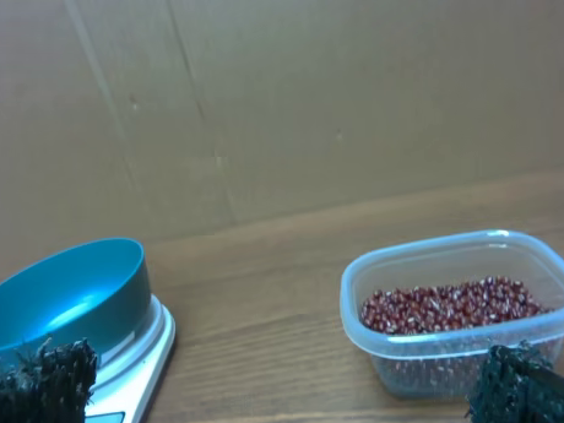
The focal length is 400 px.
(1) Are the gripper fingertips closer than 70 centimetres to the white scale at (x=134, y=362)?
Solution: yes
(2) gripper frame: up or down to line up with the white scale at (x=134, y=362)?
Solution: Go down.
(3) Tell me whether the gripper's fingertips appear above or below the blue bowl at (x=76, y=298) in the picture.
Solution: The gripper's fingertips appear below the blue bowl at (x=76, y=298) in the picture.
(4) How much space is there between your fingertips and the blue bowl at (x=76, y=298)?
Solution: Around 41.7 centimetres to the blue bowl.
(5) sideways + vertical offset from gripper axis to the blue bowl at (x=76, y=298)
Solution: It's 23.6 centimetres to the left and 18.9 centimetres down.
